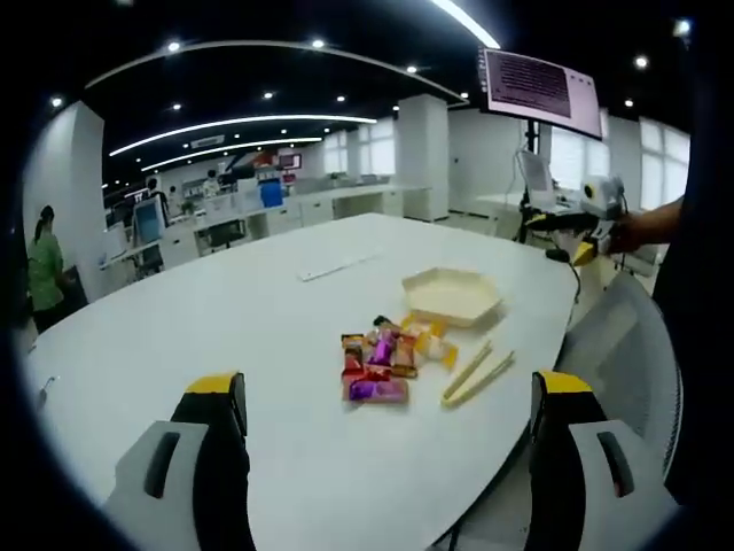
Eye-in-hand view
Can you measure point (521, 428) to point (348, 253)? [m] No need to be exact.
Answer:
Somewhere around 0.72 metres.
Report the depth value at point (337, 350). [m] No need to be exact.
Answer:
It's about 0.37 metres away.
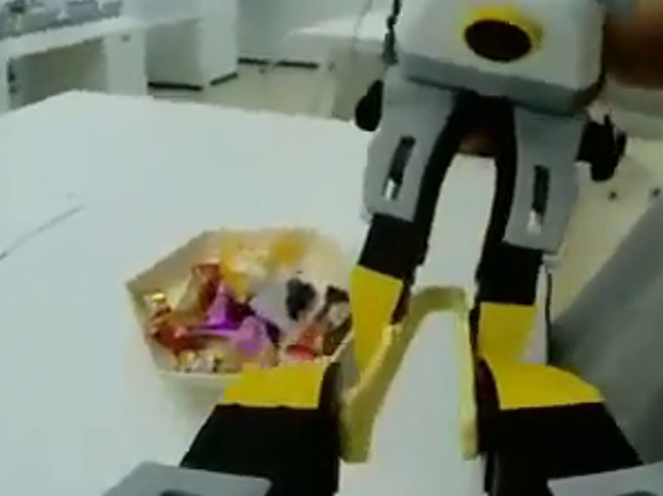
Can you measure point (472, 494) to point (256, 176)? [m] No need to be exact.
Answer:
Somewhere around 0.52 metres.
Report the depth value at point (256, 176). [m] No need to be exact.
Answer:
It's about 0.66 metres away.
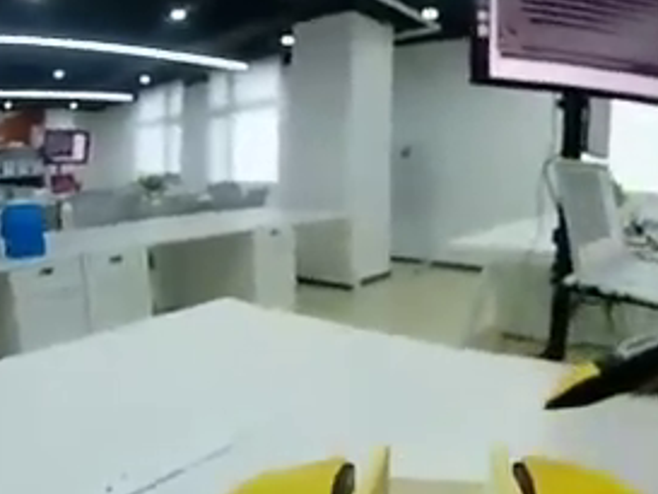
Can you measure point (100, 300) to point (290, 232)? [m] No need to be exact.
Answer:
Somewhere around 1.52 metres.
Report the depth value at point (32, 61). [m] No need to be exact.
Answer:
It's about 5.47 metres away.
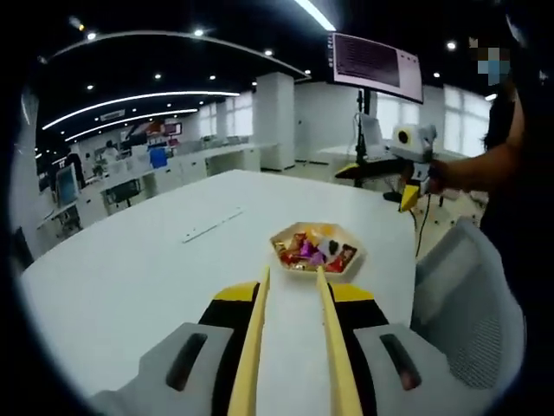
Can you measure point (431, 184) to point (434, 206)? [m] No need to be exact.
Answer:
Somewhere around 3.02 metres.
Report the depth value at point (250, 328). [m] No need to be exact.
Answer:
It's about 0.06 metres away.
